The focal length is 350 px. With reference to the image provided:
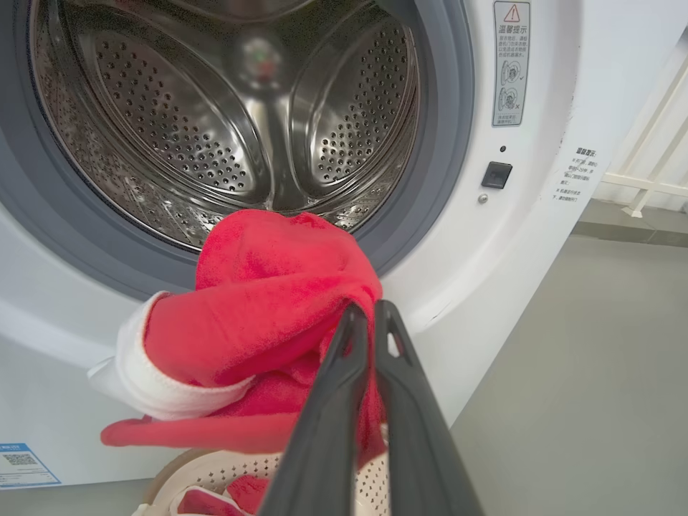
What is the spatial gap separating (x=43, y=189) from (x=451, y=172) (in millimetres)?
300

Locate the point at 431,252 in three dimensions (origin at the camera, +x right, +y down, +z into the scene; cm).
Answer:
(8.2, -0.5, 32.3)

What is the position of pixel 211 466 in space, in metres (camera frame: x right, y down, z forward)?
(-0.145, 0.229, 0.382)

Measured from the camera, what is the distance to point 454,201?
0.965 ft

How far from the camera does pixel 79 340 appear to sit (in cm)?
33.4

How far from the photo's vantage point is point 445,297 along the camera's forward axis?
0.336 m

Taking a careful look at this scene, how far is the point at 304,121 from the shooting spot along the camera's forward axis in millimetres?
572

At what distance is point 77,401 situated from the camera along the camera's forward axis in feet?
1.207

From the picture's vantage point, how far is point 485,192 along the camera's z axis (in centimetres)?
28.2

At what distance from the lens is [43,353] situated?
0.344 m

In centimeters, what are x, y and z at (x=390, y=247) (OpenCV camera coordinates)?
(4.5, -1.0, 33.2)

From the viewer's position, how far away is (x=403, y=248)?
0.330m

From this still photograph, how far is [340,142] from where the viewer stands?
57.8 cm
